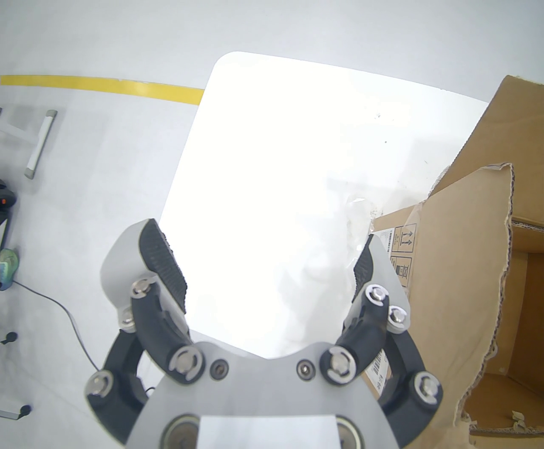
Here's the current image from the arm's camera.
**Tell me the distance from the camera to the point at (x=311, y=25).
A. 1.09 m
B. 1.67 m**
A. 1.09 m

**What is the depth value of the point at (x=277, y=50)?
A. 1.10 m
B. 2.41 m**
A. 1.10 m

**Estimate the camera's range to the point at (x=397, y=190).
A. 0.17 m
B. 0.81 m
C. 0.37 m
D. 1.76 m**
C. 0.37 m

